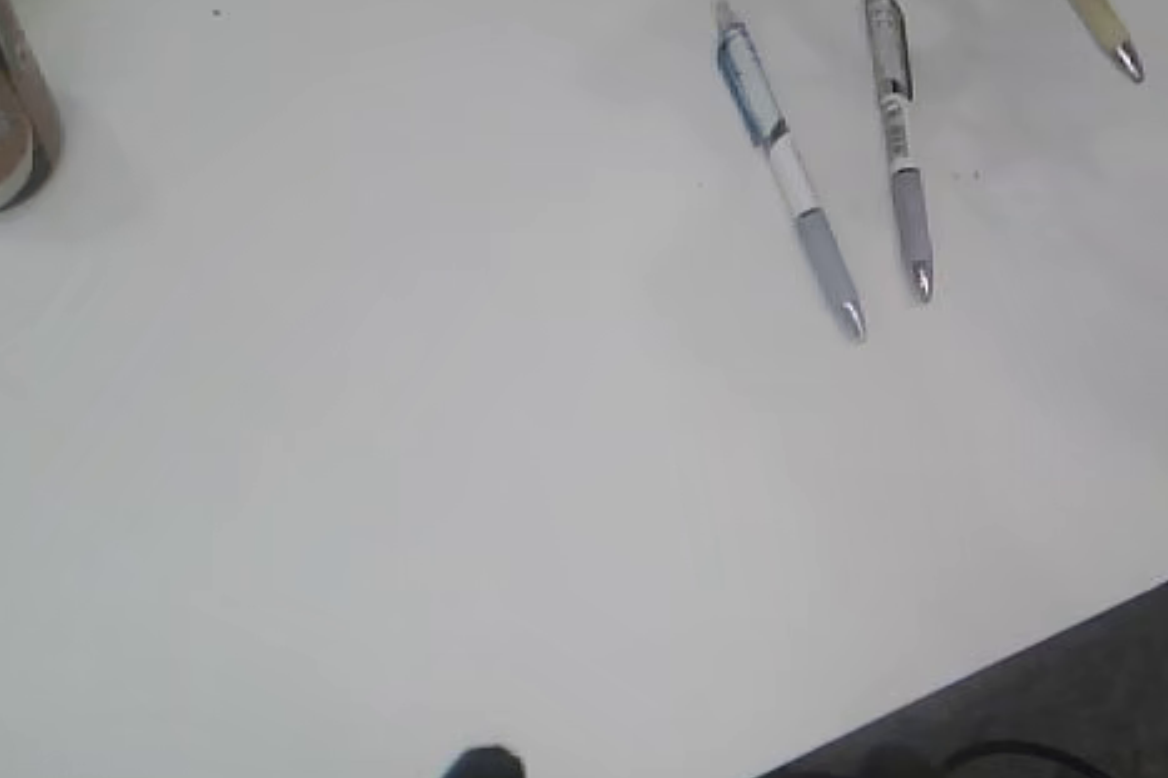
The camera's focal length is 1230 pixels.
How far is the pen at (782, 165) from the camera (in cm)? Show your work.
True size: about 14.7 cm
Edge pixels: (715, 8), (857, 339)
Size in the image = sqrt((857 - 715)^2 + (339 - 8)^2) = 360 px
Depth = focal length * true size / size in the image = 1230 * 14.7 / 360 = 50.2 cm
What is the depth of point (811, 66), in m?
0.502
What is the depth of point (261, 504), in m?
0.408
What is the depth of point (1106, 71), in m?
0.537
